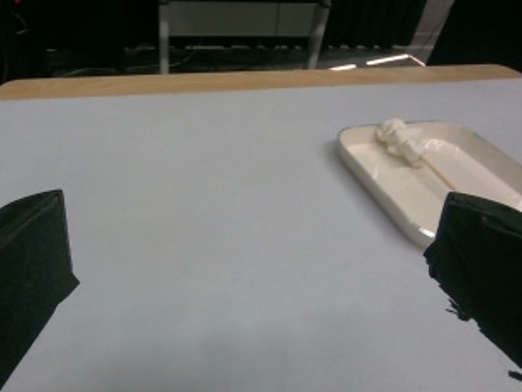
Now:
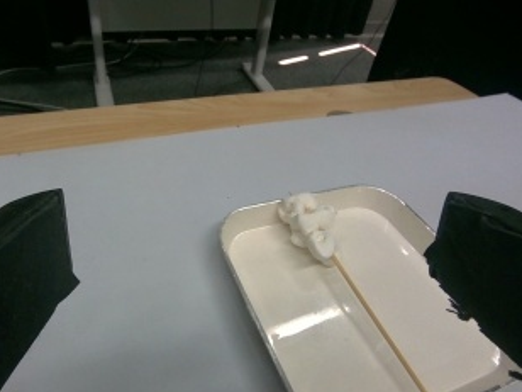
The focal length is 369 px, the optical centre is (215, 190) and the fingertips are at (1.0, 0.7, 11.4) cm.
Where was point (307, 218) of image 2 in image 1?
[402, 132]
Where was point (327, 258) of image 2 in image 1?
[417, 158]
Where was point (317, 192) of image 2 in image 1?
[406, 120]
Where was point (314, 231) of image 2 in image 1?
[408, 139]
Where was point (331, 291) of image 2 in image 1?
[420, 181]
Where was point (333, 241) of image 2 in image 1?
[422, 147]
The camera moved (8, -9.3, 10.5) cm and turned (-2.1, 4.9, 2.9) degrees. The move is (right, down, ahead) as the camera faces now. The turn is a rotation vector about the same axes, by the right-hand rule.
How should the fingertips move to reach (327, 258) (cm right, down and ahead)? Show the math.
In image 1: (417, 158)
Lens distortion: small
Corrected for the turn = (417, 158) rotated by (2.1, -4.9, -2.9) degrees = (376, 137)
Shift in y = 137 - 258 = -121 px
Pixels from centre = 137 - 190 = -53 px
Depth = (focal length * move down - pixels from centre * move ahead) / shift = (369 * (-9.3) - (-53) * 10.5) / (-121) = (-3431.7 - (-556.5)) / (-121) = -2875.2 / (-121) = 23.8 cm
Right of the camera = (x - centre x) * depth / focal length = (327 - 215) * 23.8 / 369 = 7.2 cm
Down from the camera = (y - centre y) * depth / focal length = (258 - 190) * 23.8 / 369 = 4.4 cm
Offset = (right, down, depth) - fingertips = (7.2, 4.4, 23.8) - (1.0, 0.7, 11.4) = (6.2, 3.7, 12.4) cm
Between the fingers? no
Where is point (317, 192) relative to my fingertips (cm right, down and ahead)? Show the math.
In image 1: (406, 120)
Lens distortion: small
Corrected for the turn = (406, 120) rotated by (2.1, -4.9, -2.9) degrees = (365, 100)
Shift in y = 100 - 192 = -92 px
Pixels from centre = 100 - 190 = -90 px
Depth = (focal length * move down - pixels from centre * move ahead) / shift = (369 * (-9.3) - (-90) * 10.5) / (-92) = (-3431.7 - (-945)) / (-92) = -2486.7 / (-92) = 27.0 cm
Right of the camera = (x - centre x) * depth / focal length = (317 - 215) * 27.0 / 369 = 7.5 cm
Down from the camera = (y - centre y) * depth / focal length = (192 - 190) * 27.0 / 369 = 0.1 cm
Offset = (right, down, depth) - fingertips = (7.5, 0.1, 27.0) - (1.0, 0.7, 11.4) = (6.5, -0.6, 15.6) cm
Between the fingers? no
